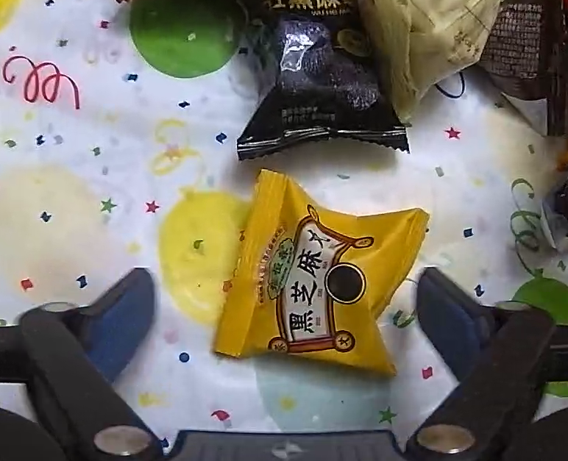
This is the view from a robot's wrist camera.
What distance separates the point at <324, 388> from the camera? 172 mm
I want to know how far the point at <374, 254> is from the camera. 158 mm
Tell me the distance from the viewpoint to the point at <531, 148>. 198 mm
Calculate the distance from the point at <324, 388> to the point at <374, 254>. 48 mm
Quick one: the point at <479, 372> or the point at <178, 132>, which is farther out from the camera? the point at <178, 132>
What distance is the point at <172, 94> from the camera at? 194 mm
